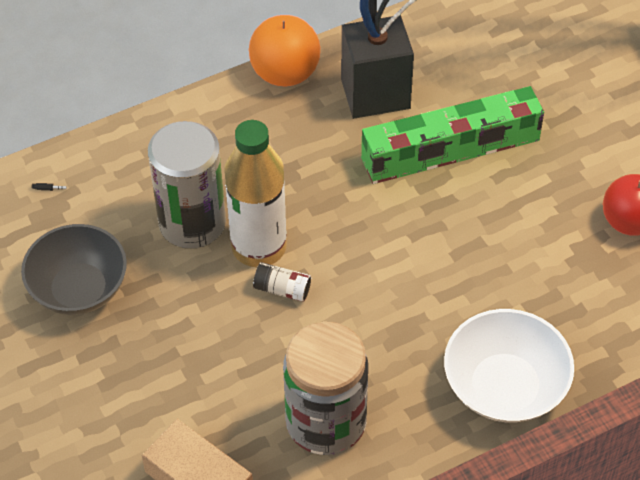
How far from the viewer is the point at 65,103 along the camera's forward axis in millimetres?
2532

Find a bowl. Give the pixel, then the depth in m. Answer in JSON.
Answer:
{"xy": [509, 365], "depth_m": 1.475}

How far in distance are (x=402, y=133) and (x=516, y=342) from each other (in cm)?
24.4

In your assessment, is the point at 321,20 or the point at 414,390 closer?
the point at 414,390

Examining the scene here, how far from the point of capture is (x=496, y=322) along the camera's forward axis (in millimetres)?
1474

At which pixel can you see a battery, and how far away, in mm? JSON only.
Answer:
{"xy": [282, 282], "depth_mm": 1505}

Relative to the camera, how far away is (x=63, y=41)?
2.608 m

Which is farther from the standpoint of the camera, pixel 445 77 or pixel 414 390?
pixel 445 77

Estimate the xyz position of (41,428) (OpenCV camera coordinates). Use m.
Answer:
(-0.251, 0.170, 1.444)

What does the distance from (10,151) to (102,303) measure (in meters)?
1.050

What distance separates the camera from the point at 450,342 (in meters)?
1.449

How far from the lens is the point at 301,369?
4.400 ft

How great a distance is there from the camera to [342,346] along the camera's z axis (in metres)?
1.354

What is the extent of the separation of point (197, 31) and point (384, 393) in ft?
4.195

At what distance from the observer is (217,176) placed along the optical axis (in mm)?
1491

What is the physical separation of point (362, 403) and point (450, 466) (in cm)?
10.6

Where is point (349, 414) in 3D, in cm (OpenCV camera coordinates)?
(2.5, 15.0, 137.3)

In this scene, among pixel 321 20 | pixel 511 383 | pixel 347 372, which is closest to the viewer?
pixel 347 372

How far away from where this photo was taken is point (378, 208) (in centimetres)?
158.4
